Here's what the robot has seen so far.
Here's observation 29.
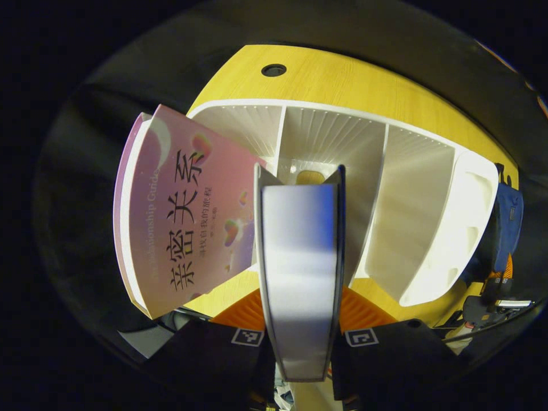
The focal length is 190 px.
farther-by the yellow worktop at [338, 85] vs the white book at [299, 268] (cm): 19.6
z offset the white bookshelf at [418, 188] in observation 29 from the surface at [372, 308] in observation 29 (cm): 9.6
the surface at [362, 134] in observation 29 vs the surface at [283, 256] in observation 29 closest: surface at [283, 256] in observation 29
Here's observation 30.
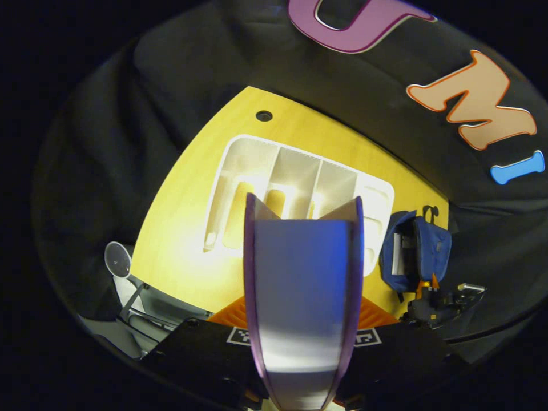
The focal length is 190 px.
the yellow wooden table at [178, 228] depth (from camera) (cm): 40.4
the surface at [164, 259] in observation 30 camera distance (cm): 38.1
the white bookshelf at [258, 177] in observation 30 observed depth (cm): 44.8
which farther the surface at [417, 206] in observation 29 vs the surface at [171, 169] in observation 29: surface at [417, 206] in observation 29
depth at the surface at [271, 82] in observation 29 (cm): 28.2
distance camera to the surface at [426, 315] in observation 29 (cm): 28.1
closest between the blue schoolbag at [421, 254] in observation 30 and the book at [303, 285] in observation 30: book
